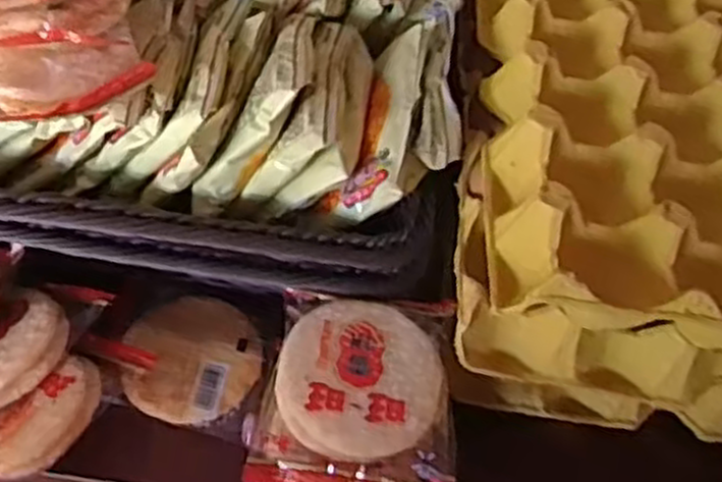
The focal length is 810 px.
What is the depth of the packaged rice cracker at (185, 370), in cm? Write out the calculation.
Edges: (87, 350), (263, 350)
Real span ≈ 9.6 cm
Span in pixels = 263 − 87 = 176 px
Depth = focal length × real span ÷ span in pixels = 810 × 9.6 ÷ 176 = 44.2 cm
